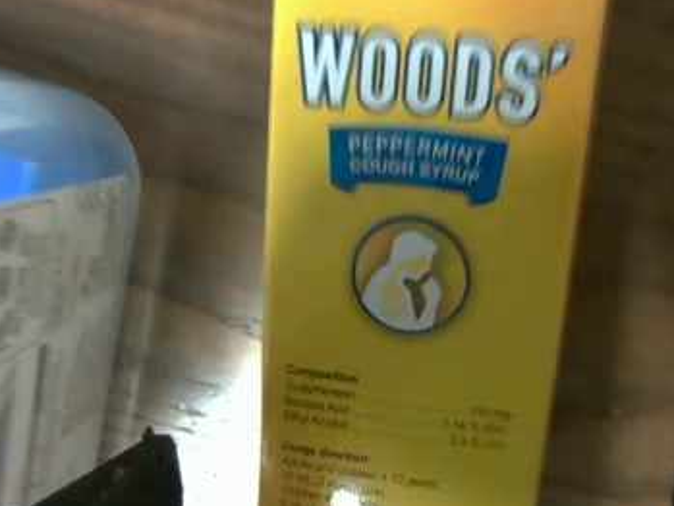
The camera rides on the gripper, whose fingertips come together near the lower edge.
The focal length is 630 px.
How far must the fingertips go to be at the yellow box at (429, 153) (centimetres)? No need to be exact. Leave out the unit.
5
